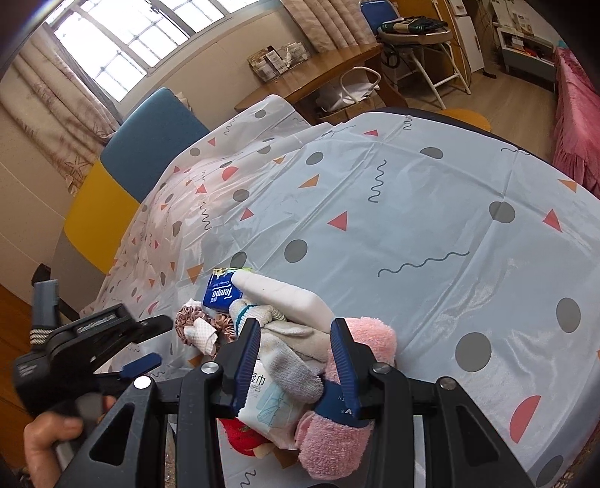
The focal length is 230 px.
Operator: The roll located at (204,333) vs the spot at (431,246): is the first one nearer the camera? Return a boolean.
Robot: False
Operator: The white block located at (285,296) vs the wooden desk located at (319,71): is the first one nearer the camera? Return a boolean.
Robot: True
Operator: The pink fluffy cloth located at (333,439) vs the grey-white sock located at (296,357): is the first one nearer the camera? Return a boolean.
Robot: True
